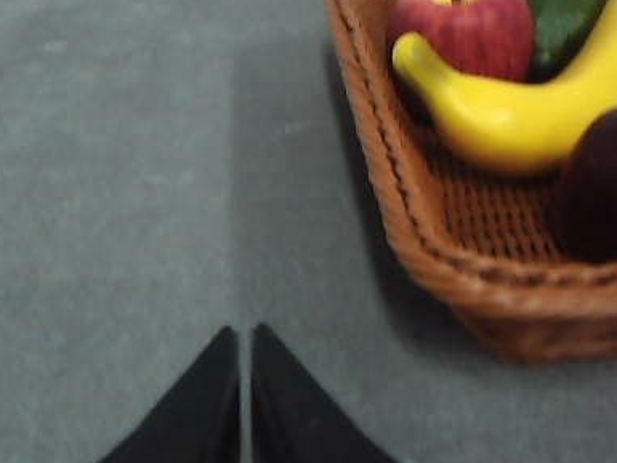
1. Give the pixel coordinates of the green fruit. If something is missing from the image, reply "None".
column 561, row 5
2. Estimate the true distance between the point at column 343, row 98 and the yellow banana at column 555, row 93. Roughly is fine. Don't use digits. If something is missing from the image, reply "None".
fourteen centimetres
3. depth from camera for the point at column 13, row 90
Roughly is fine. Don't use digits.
forty-five centimetres
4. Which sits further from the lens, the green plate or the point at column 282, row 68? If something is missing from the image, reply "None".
None
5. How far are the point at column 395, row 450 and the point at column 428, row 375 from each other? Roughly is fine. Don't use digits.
three centimetres
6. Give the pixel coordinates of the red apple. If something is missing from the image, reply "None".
column 467, row 18
